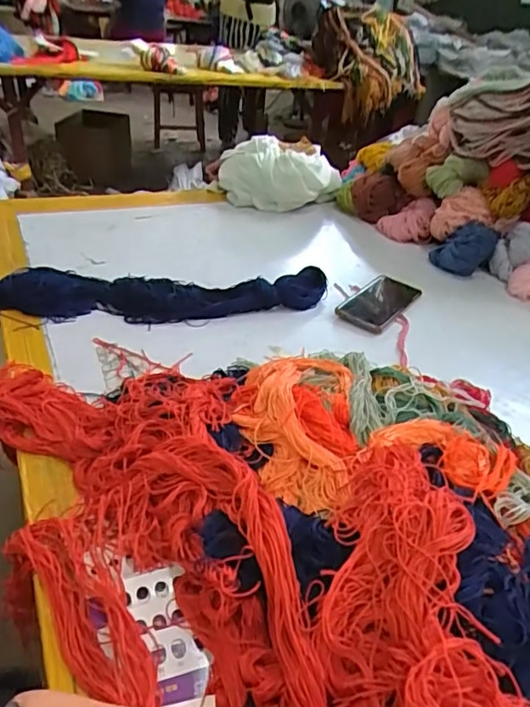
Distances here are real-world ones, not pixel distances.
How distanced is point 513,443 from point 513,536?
16.7cm

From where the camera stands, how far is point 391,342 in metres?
0.74

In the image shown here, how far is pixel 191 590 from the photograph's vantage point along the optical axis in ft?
1.29

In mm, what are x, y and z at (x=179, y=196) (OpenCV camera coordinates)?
(-176, -322, 1113)

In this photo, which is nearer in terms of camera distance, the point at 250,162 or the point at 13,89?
the point at 250,162

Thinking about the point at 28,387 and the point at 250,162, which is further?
the point at 250,162

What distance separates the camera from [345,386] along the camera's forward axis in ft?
1.68

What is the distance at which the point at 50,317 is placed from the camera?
0.70 metres

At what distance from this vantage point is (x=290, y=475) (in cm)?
45.9

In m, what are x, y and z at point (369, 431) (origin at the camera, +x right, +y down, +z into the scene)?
(0.094, 0.070, 0.486)

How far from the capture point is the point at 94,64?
6.949 feet

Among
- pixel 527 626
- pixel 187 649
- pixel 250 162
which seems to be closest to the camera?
pixel 527 626

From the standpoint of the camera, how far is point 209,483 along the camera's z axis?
17.00 inches

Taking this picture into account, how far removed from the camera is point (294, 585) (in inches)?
14.35

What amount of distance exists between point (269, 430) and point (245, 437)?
0.077 ft

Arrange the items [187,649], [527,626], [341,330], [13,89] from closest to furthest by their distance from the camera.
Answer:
[527,626], [187,649], [341,330], [13,89]

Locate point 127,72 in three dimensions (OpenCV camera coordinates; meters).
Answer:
(-0.563, -1.153, 2.222)

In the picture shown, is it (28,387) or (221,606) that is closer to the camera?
(221,606)

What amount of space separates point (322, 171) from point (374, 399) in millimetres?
744

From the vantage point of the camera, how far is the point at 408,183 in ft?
3.55

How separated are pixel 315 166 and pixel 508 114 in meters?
0.36

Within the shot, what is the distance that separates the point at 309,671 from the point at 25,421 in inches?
13.96

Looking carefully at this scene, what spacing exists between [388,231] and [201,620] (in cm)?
85.4
